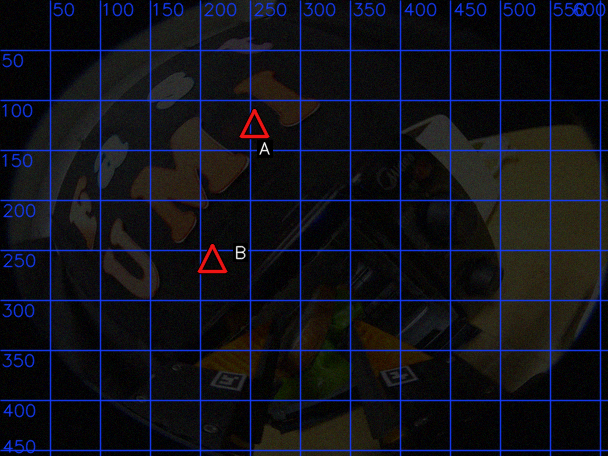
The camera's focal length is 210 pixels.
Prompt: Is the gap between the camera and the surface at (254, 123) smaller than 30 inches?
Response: Yes

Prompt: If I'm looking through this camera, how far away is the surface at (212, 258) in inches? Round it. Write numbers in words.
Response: Twenty-two inches

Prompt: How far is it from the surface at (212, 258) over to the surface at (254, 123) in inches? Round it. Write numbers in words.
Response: Nineteen inches

